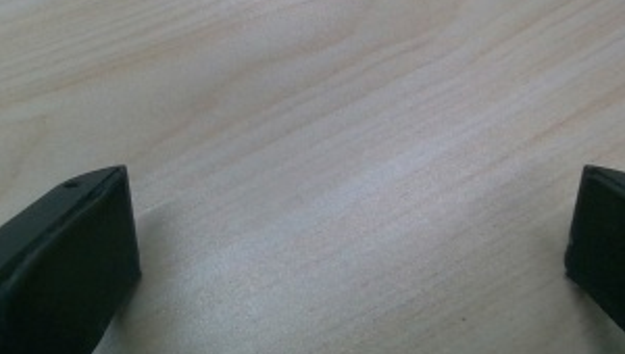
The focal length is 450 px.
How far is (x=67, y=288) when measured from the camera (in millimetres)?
69

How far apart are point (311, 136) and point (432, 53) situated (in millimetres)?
43

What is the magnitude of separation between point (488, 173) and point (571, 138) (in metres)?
0.025

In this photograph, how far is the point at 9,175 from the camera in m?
0.109

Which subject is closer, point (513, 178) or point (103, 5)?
point (513, 178)

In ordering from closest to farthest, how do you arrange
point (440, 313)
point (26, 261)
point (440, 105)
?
point (26, 261) < point (440, 313) < point (440, 105)

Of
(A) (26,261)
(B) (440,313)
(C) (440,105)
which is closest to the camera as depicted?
(A) (26,261)

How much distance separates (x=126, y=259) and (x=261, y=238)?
29mm

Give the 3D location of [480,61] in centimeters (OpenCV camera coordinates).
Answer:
(4.6, -3.2, 12.4)

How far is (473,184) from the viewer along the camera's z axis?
10.9 centimetres

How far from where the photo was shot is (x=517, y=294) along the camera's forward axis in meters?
0.099

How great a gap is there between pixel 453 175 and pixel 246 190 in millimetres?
50

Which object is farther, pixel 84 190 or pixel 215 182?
pixel 215 182

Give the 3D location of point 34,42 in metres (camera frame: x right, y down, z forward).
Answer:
(-0.080, -0.038, 0.125)

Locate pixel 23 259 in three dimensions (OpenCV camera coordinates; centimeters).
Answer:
(-4.0, 1.1, 6.2)

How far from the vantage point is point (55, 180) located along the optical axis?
108 millimetres

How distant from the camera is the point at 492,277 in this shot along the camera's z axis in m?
0.100

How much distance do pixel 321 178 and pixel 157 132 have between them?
44 mm

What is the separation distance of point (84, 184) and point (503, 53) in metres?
0.110

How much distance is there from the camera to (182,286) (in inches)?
3.89

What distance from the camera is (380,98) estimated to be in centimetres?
11.9

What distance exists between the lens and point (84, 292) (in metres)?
0.073

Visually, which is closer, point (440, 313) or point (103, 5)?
point (440, 313)
